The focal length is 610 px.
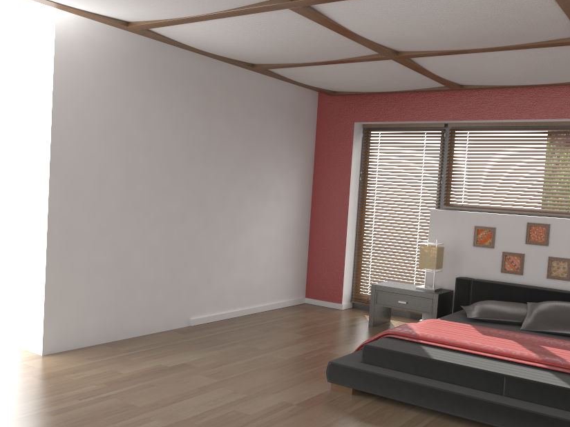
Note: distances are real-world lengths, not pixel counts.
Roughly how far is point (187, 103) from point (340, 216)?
2.33m

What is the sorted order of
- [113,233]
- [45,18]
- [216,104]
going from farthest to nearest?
[216,104] > [113,233] > [45,18]

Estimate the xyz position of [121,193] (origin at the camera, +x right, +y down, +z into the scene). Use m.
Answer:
(-1.29, -0.16, 4.88)

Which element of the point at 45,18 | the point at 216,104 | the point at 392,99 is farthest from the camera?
the point at 392,99

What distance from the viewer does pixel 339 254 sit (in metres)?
6.90

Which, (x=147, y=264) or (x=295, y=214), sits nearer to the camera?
(x=147, y=264)

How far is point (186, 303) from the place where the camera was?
5553 mm

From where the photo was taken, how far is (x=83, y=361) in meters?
4.32

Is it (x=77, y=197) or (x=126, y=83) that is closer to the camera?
(x=77, y=197)

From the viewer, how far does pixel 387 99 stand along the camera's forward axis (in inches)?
259

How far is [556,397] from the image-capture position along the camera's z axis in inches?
131

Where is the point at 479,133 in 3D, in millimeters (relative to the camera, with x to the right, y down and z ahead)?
(1957, -807, 6170)

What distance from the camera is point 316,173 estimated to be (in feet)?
23.3

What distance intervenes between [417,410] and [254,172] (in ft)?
10.5

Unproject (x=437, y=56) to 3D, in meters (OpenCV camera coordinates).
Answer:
(1.15, -1.19, 4.63)

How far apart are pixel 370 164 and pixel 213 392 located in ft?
12.4

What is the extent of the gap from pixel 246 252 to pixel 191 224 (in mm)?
860

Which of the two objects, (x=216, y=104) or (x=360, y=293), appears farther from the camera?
(x=360, y=293)

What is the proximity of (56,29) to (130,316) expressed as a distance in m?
2.27

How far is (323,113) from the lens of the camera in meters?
7.04

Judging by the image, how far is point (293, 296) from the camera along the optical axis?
695cm

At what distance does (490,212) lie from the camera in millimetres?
6121

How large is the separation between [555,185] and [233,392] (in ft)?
12.2
